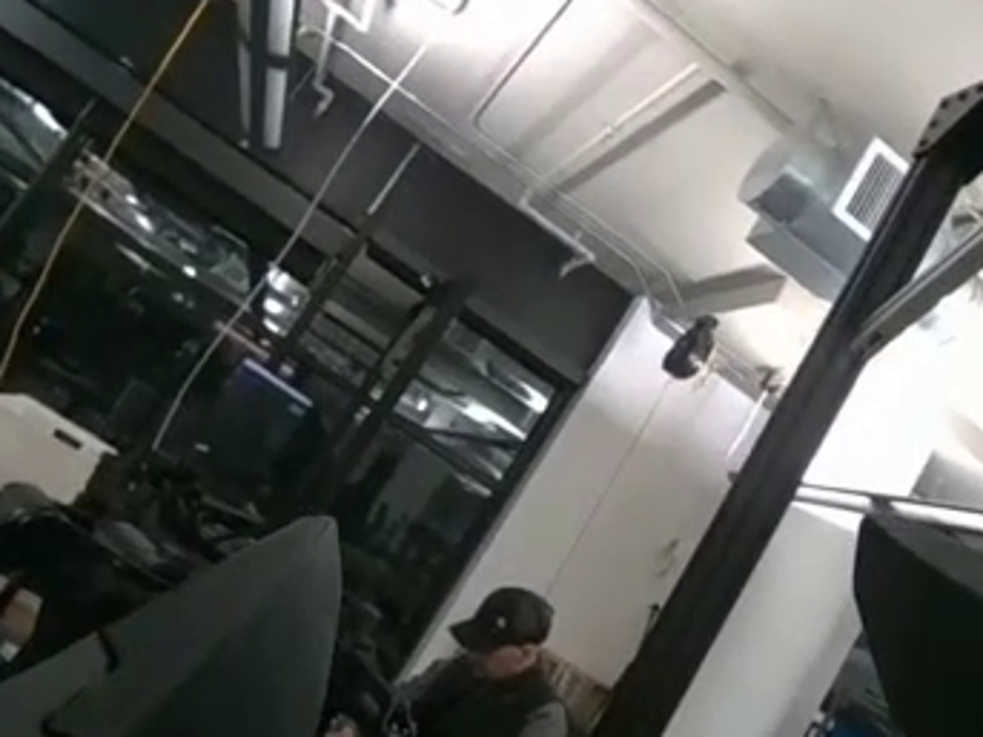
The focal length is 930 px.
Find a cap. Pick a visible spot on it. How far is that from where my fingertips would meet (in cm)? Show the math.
Where the fingertips would meet: at (613, 546), depth ≈ 11.0 cm
Cap: at (511, 620), depth ≈ 254.6 cm
Forward = object depth - fingertip depth = 254.6 - 11.0 = 243.6 cm
Right of the fingertips ≈ -5.4 cm
Down from the fingertips ≈ 62.8 cm
Distance = sqrt(forward^2 + right^2 + down^2) = sqrt(243.6^2 + (-5.4)^2 + 62.8^2) = 251.6 cm
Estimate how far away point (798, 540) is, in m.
4.756
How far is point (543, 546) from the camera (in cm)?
507.8
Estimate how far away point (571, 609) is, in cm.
505.6
